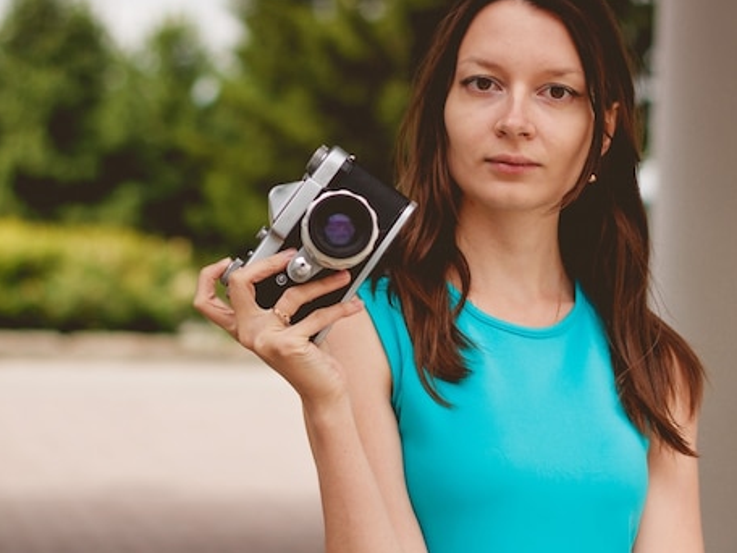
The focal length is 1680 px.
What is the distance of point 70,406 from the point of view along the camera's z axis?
17078mm

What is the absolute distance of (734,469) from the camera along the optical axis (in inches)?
329

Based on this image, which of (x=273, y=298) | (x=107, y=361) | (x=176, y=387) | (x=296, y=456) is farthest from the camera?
(x=107, y=361)

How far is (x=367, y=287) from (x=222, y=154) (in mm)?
37602

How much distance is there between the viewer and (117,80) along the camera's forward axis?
140ft

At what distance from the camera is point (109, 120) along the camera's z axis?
135 feet

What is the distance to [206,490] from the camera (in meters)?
11.5

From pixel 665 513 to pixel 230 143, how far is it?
39.7 meters

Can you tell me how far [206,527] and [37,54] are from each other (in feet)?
112

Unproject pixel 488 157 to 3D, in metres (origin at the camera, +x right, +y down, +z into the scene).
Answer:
(0.14, -0.14, 1.99)

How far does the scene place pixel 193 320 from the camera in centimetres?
3202

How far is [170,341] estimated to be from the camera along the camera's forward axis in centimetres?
2618

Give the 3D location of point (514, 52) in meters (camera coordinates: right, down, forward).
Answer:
(0.17, -0.26, 1.98)

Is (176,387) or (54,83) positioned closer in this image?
(176,387)

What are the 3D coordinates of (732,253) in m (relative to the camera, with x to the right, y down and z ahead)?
(1.80, -0.12, 8.30)

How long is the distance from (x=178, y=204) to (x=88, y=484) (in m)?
30.5

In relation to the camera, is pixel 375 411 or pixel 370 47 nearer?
pixel 375 411

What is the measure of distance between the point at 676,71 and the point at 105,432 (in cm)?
787

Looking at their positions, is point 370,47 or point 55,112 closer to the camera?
point 370,47

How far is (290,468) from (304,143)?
79.8 feet

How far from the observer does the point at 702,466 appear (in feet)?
26.7

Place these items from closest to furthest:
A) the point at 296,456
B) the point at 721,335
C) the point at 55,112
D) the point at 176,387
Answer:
the point at 721,335 < the point at 296,456 < the point at 176,387 < the point at 55,112

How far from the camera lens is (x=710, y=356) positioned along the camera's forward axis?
8.33 meters
